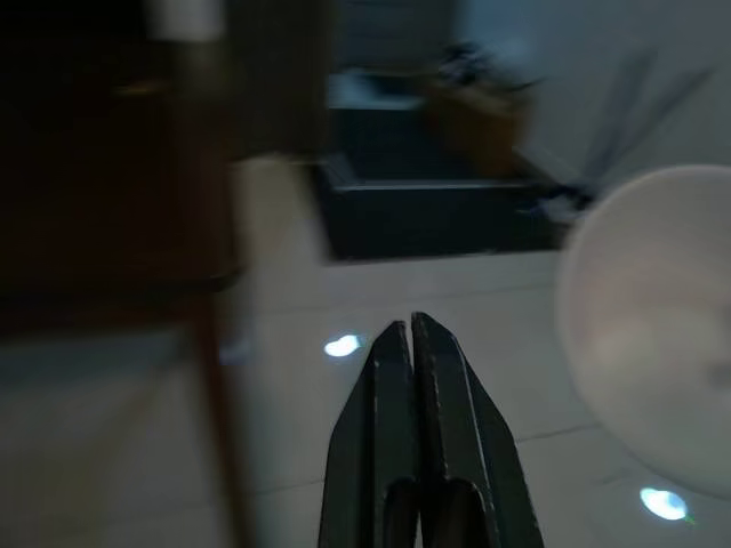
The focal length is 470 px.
Q: Find a bowl and give the pixel. Not visible? Then just say "NOT_FOUND".
A: [651, 330]
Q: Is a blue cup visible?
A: no
